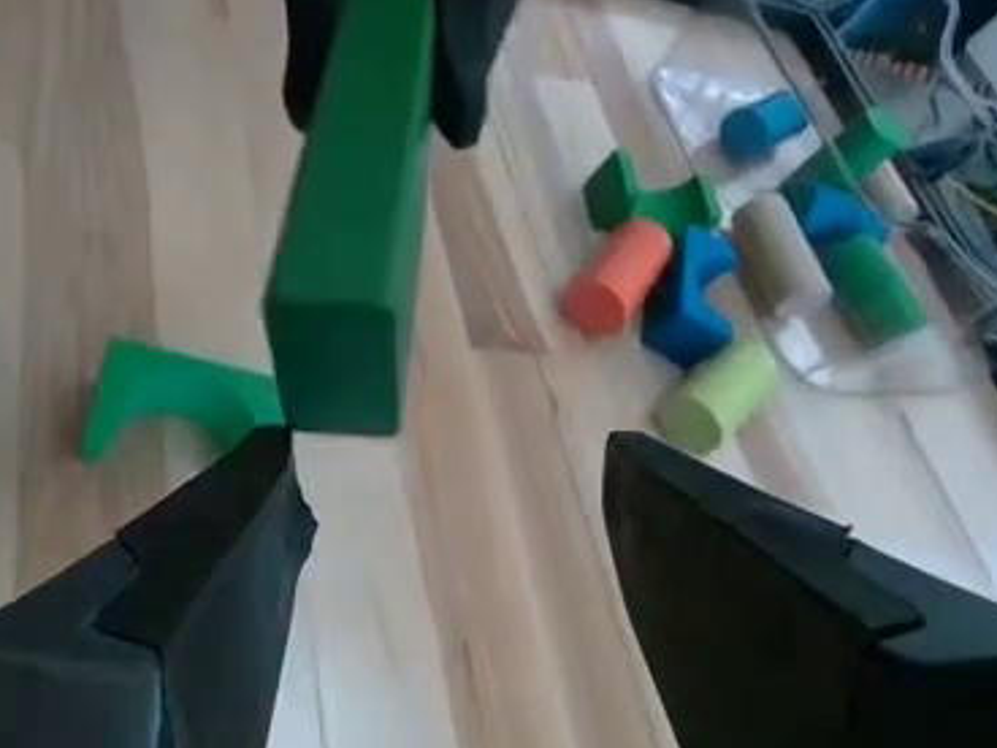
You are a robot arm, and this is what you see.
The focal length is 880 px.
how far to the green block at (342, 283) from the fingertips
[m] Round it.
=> 0.03 m
